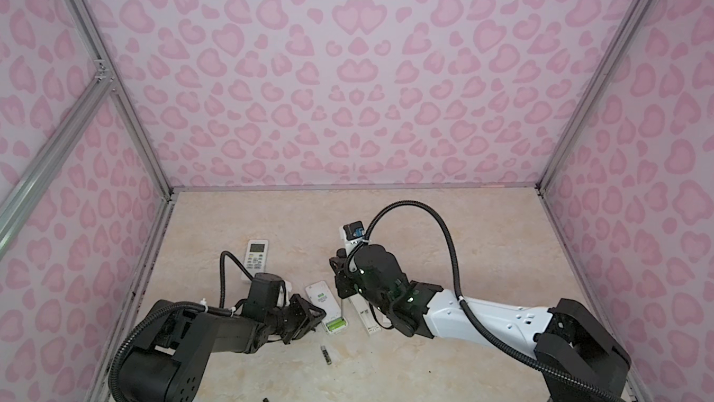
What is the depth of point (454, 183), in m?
1.26
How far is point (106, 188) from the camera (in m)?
0.97
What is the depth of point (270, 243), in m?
1.09
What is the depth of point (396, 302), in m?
0.66
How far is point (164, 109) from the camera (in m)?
1.05
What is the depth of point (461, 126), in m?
1.11
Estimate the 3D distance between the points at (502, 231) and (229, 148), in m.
0.82
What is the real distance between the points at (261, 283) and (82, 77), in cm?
61.5
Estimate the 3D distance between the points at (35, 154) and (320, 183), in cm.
73.0
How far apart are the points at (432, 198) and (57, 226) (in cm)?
95.4
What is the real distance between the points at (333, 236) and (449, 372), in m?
0.46
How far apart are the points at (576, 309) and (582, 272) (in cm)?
70.8
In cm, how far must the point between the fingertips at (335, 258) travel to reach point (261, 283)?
17.5
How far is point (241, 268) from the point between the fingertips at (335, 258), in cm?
23.1
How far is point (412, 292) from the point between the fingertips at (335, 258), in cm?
23.8
